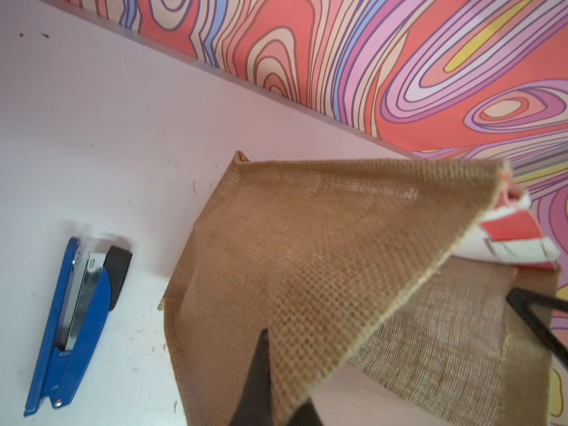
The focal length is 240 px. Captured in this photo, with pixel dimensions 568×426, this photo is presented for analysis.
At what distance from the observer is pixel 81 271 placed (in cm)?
24.8

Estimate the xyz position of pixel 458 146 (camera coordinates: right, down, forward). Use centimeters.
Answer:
(46.2, -16.7, 65.9)

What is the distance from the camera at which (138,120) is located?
1.111 ft

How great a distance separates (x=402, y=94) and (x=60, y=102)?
1.940ft

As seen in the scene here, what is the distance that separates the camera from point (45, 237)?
0.845 ft

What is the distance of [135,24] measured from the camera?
14.81 inches

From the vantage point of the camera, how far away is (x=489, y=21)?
384 mm

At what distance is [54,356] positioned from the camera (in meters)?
0.22

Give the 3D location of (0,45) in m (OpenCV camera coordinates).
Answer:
(-0.361, -0.199, 0.280)

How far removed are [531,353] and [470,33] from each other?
43.6 cm

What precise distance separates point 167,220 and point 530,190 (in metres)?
0.94

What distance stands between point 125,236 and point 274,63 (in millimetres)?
379

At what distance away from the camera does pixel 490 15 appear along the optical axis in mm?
378

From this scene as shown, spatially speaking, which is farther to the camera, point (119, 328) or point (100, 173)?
point (100, 173)

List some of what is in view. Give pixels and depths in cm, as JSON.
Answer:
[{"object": "blue stapler", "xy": [76, 324], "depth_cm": 23.7}]

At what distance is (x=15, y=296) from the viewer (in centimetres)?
23.5

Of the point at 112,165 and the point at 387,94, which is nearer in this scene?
the point at 112,165

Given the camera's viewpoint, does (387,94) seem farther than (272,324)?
Yes
